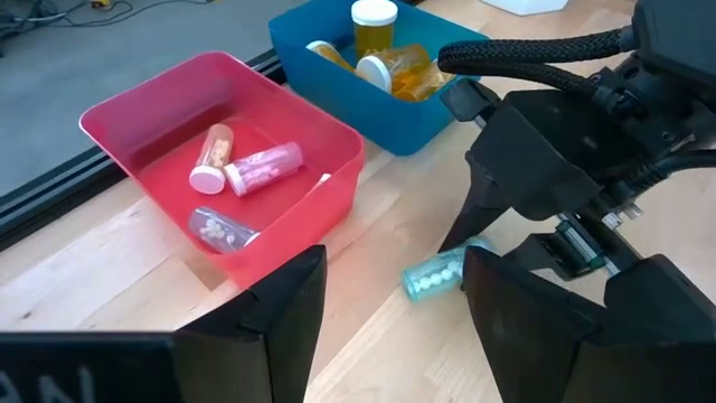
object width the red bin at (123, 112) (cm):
18.6
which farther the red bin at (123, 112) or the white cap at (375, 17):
white cap
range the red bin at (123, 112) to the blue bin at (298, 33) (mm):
181
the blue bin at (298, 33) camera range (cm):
36.6
